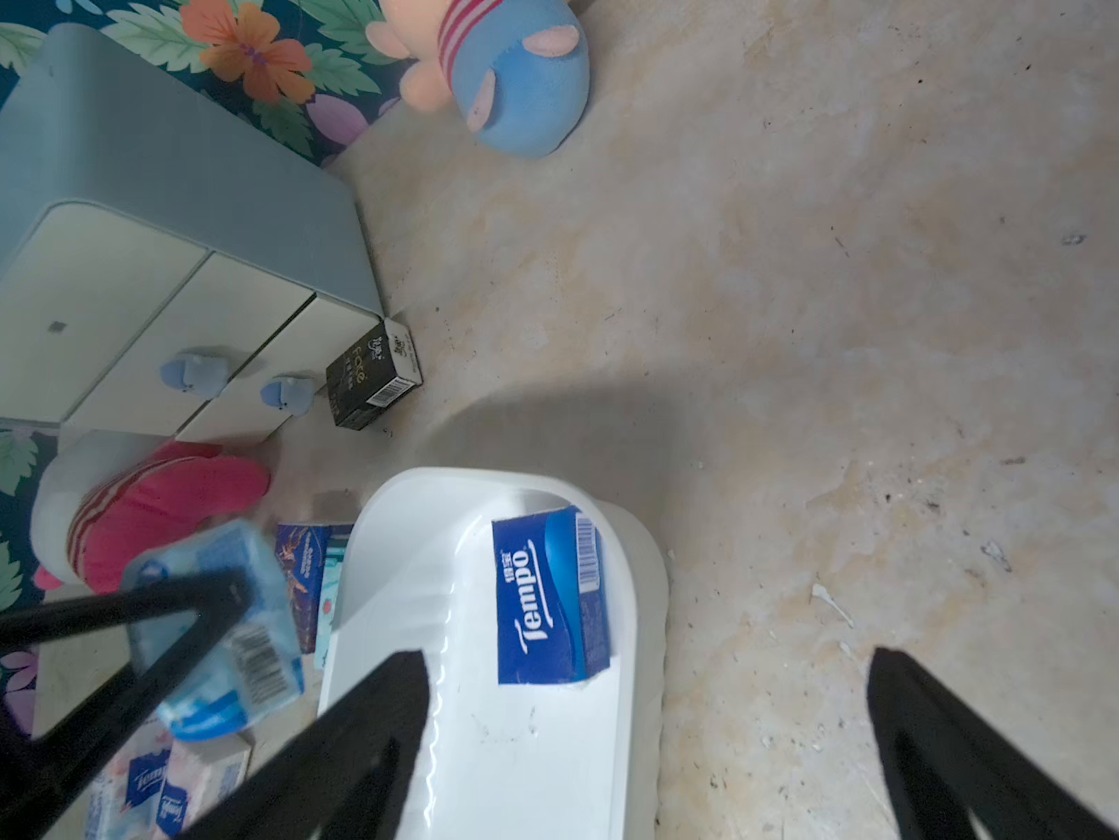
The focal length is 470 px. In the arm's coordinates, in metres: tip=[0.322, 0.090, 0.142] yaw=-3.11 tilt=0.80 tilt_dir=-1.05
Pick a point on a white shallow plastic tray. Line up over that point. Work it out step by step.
White shallow plastic tray: at (536, 759)
Spot straight below the gripper: (760, 595)
Error right in the image ≈ -0.119 m
Error up in the image ≈ -0.083 m
Image right, in the arm's axes = (cos(yaw), sin(yaw)) = (cos(-3.11), sin(-3.11)) = (-1.000, -0.032)
Image up, in the arm's axes = (-sin(yaw), cos(yaw)) = (0.032, -1.000)
Move = error right * image right + error up * image up = -0.119 * (-1.000, -0.032) + (-0.083) * (0.032, -1.000) = (0.116, 0.087) m
New position = tip + move = (0.322, 0.090) + (0.116, 0.087) = (0.438, 0.177) m
Distance to move = sqrt(0.116^2 + 0.087^2) = 0.145 m
Lined up before the move (within 0.02 m)? 0.145 >= 0.02, so no
